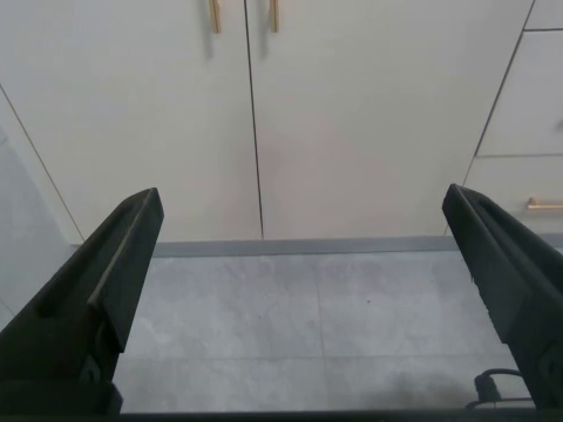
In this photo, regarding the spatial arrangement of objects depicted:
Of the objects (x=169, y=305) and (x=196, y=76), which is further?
(x=169, y=305)

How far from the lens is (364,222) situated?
0.872 metres

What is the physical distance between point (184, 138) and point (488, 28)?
0.530 m

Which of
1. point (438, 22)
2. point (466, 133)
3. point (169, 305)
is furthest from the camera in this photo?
point (169, 305)

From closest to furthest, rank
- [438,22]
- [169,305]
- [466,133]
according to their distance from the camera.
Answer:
[438,22] < [466,133] < [169,305]

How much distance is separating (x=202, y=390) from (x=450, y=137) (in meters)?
0.695

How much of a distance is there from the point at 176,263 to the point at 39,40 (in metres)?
0.603

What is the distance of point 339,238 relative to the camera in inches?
35.77

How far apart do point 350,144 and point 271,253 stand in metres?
0.408

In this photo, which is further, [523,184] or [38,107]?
[523,184]

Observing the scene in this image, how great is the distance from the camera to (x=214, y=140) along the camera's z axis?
2.322ft

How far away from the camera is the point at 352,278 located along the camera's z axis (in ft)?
3.147

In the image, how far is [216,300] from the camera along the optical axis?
36.49 inches

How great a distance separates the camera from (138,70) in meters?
0.612

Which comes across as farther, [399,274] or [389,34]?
[399,274]

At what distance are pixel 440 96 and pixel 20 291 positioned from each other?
2.773 ft

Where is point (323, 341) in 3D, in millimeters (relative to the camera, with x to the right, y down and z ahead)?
(91, 287, 837)

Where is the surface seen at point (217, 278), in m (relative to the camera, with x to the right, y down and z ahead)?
(-0.164, 0.172, 0.978)

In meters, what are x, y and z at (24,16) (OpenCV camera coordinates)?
(-0.377, -0.285, 0.550)

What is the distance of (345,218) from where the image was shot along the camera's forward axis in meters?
0.862

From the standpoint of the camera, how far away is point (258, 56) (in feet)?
1.980

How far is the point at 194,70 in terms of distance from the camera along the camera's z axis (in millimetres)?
615

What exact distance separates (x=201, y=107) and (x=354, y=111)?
26.9cm
